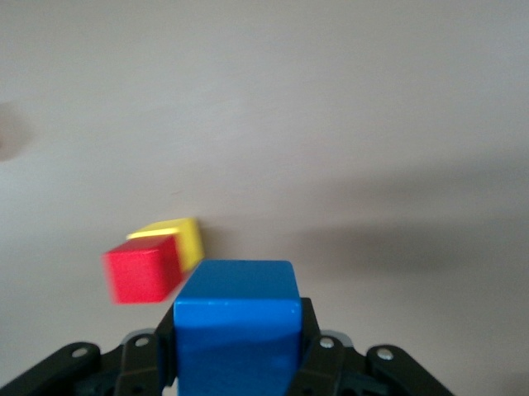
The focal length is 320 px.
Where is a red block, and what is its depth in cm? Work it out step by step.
Location: (144, 270)
Opposite edges: (108, 278), (180, 262)
Apparent size = sqrt((180 - 108)^2 + (278 - 262)^2) = 74 px
Physical size ≈ 6.1 cm
Depth = focal length * physical size / apparent size = 320 * 6.1 / 74 = 26.4 cm
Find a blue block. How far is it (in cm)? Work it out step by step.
Location: (237, 308)
Opposite edges: (175, 327), (301, 327)
Apparent size = 301 - 175 = 126 px
Physical size ≈ 4.9 cm
Depth = focal length * physical size / apparent size = 320 * 4.9 / 126 = 12.4 cm
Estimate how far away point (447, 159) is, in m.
0.303
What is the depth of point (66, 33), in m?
0.345
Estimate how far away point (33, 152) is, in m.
0.380
